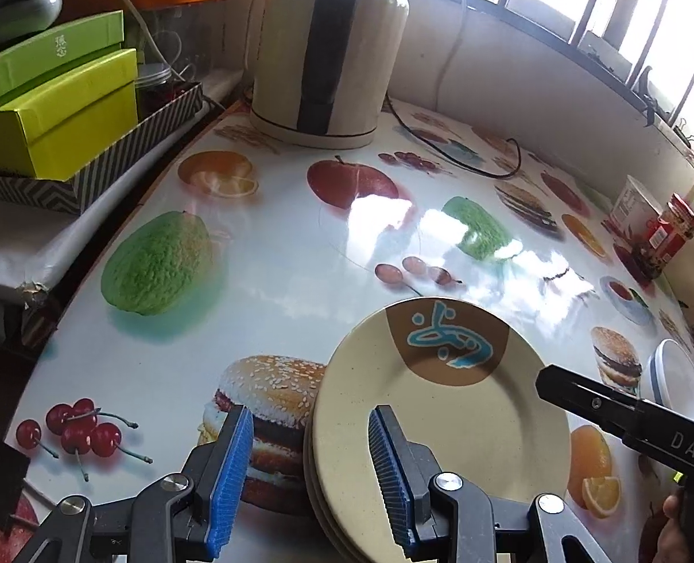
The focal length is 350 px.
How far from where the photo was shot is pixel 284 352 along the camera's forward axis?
0.190 m

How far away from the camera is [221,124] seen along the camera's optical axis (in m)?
0.345

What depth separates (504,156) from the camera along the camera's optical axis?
1.577 feet

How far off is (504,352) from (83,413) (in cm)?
23.6

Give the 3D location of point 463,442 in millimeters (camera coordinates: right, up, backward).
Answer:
(61, -78, -157)

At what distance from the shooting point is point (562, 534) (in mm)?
50

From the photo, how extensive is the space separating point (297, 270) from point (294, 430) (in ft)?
0.345

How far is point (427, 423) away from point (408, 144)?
340 mm

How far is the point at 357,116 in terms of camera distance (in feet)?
1.089

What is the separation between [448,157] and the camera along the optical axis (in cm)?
40.0

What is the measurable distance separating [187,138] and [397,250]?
27.6 cm

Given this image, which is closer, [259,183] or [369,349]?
[369,349]

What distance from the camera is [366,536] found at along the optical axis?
0.112 m

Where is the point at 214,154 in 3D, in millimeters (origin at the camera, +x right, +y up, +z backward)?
(-119, 122, -298)

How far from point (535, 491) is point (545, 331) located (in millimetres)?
145

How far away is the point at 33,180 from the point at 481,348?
35.0 cm

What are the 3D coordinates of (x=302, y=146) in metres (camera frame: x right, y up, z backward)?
(-0.042, 0.138, -0.339)

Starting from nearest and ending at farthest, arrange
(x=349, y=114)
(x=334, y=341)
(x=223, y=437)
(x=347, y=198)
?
(x=223, y=437) < (x=334, y=341) < (x=347, y=198) < (x=349, y=114)

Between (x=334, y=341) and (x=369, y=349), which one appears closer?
(x=369, y=349)

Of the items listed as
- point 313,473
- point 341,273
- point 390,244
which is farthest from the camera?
point 390,244

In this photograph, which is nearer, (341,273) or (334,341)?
(334,341)

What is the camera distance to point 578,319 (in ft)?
0.914

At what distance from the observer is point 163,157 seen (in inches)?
12.53
